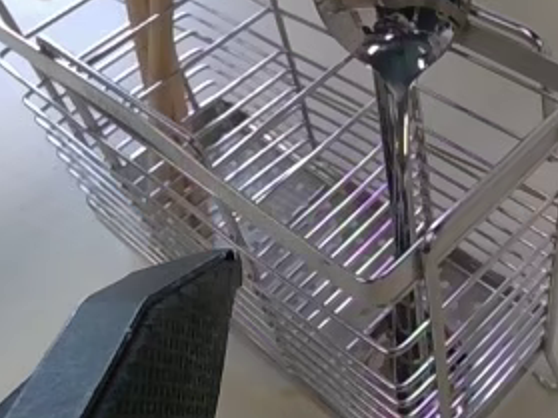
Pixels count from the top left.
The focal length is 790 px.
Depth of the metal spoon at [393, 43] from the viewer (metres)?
0.222 m.
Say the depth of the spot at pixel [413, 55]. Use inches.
8.8 in.
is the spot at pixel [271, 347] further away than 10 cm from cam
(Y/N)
Y.
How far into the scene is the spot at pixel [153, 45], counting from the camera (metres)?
0.317 m.
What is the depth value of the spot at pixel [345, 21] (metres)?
0.224 m.
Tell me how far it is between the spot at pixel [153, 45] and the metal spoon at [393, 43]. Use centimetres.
12.5 cm.
